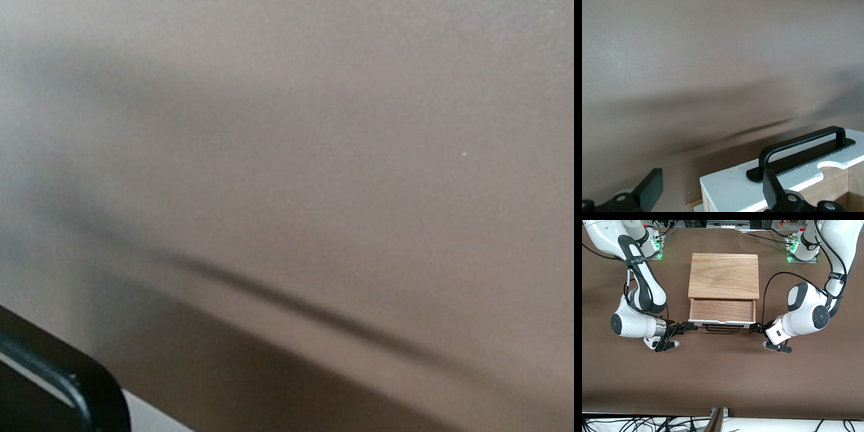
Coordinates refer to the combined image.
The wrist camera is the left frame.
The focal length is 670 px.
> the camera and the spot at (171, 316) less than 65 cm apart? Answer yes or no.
Yes.
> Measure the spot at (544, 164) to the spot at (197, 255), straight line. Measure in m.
0.198
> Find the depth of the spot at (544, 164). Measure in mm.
246
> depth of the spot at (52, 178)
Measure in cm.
44.9
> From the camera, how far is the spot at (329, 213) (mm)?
312
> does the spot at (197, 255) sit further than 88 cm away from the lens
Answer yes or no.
No.
